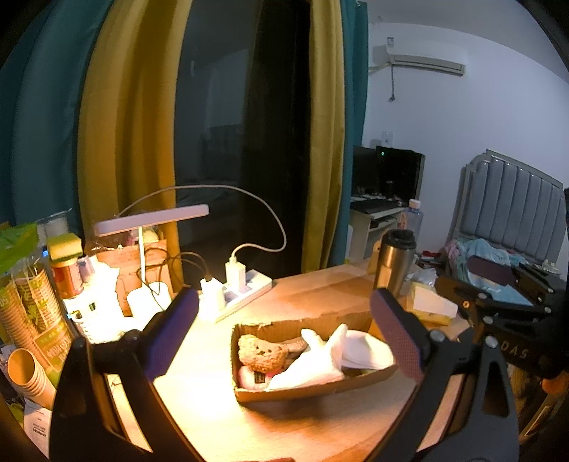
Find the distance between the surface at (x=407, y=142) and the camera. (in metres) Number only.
1.711

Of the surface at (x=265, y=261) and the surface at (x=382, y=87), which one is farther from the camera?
surface at (x=382, y=87)

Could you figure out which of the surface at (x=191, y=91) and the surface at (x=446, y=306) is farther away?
surface at (x=191, y=91)

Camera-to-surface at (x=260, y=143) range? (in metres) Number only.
1.057

